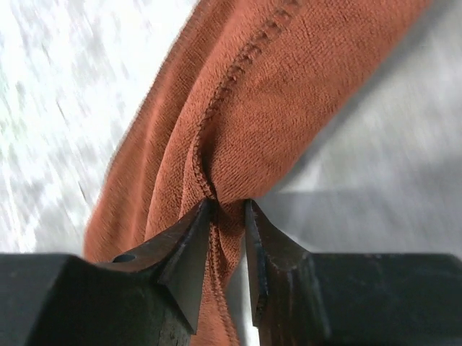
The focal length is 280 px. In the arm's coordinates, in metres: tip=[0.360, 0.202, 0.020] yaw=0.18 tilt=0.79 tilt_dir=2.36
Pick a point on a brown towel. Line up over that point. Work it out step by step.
Brown towel: pixel (257, 73)
Going straight down, the gripper lands at: (226, 206)
Offset right in the image ≈ 0.020 m
Offset up in the image ≈ 0.064 m
Image right, in the arm's axes = (cos(yaw), sin(yaw)) = (cos(0.18), sin(0.18)) = (0.984, 0.179)
Image up, in the arm's axes = (-sin(yaw), cos(yaw)) = (-0.179, 0.984)
Move = offset right * image right + offset up * image up = 0.020 * (0.984, 0.179) + 0.064 * (-0.179, 0.984) = (0.008, 0.067) m
Target = tip + move = (0.360, 0.202) + (0.008, 0.067) = (0.368, 0.269) m
Distance to move = sqrt(0.008^2 + 0.067^2) = 0.067 m
Already lined up (within 0.02 m)? 0.067 >= 0.02, so no
